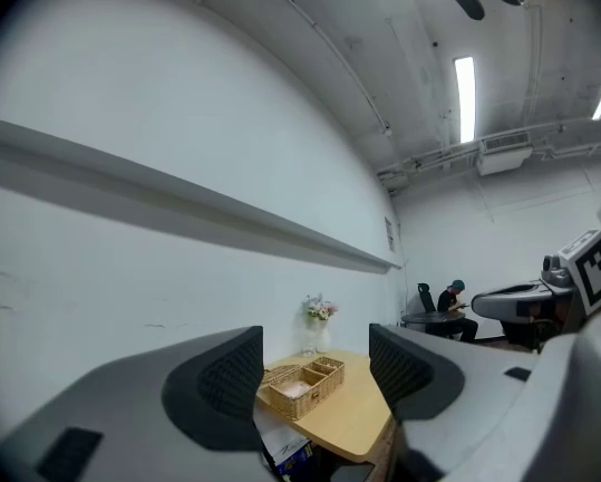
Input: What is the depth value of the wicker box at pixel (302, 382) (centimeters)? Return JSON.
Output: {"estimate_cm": 49.7}
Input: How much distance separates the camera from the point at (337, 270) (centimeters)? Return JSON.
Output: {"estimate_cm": 141.0}
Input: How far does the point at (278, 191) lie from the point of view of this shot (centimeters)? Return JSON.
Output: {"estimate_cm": 84.3}
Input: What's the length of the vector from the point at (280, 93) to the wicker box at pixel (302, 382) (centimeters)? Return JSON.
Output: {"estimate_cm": 174.4}
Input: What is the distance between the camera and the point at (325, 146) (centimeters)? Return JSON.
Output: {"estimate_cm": 137.8}
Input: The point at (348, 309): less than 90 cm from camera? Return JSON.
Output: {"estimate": false}
